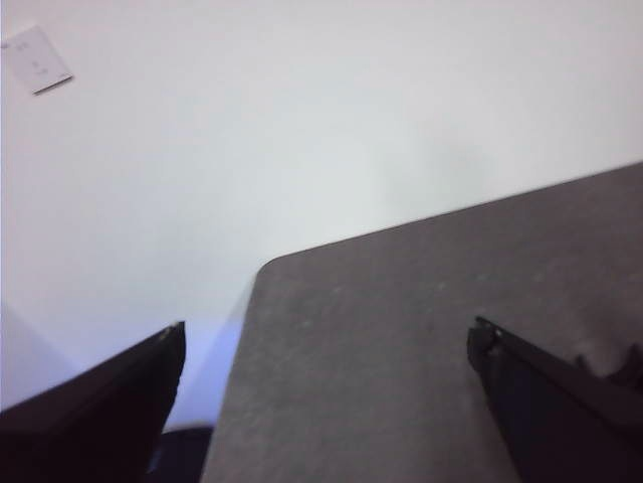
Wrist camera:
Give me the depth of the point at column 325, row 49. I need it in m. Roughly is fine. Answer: about 0.72 m
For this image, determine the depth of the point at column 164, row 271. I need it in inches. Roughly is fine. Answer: about 39 in
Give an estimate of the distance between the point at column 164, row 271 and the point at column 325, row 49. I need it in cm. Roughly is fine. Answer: about 58 cm
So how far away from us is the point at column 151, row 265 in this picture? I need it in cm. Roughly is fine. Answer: about 98 cm
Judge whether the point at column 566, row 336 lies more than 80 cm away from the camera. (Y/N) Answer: N
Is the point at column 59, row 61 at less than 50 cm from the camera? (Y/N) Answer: N
